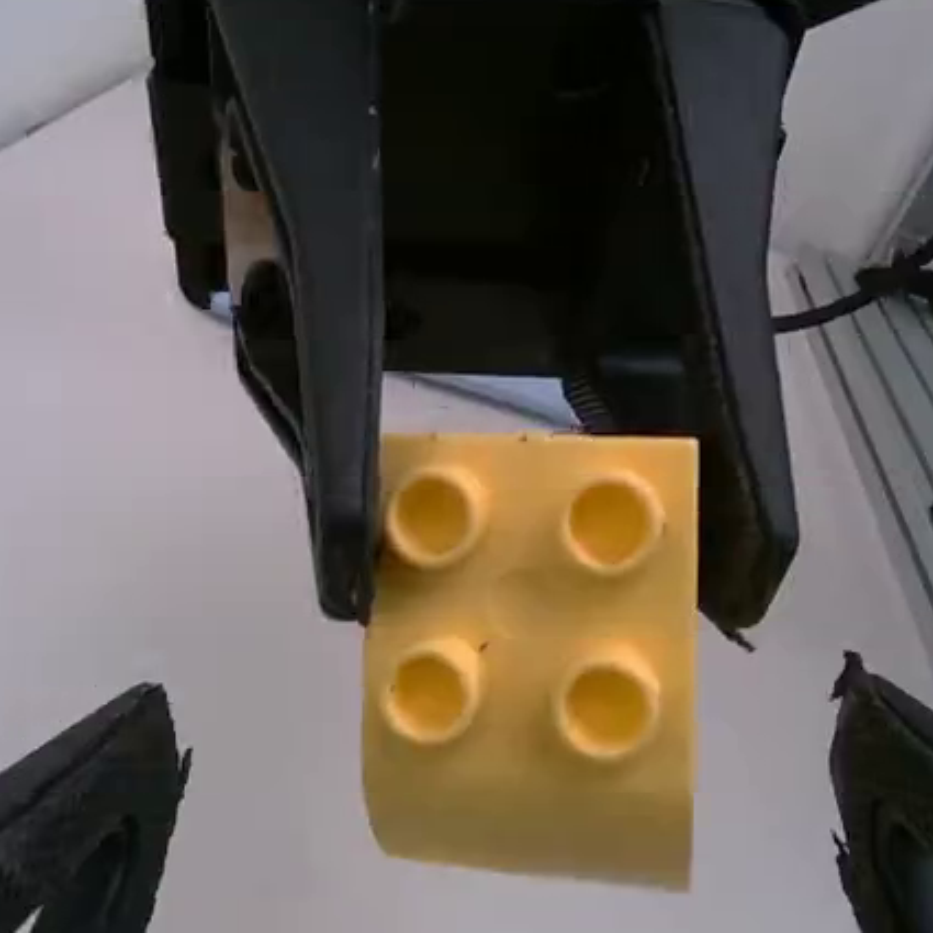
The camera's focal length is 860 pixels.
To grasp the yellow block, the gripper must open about 3.0 centimeters.
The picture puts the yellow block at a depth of 7.8 centimeters.
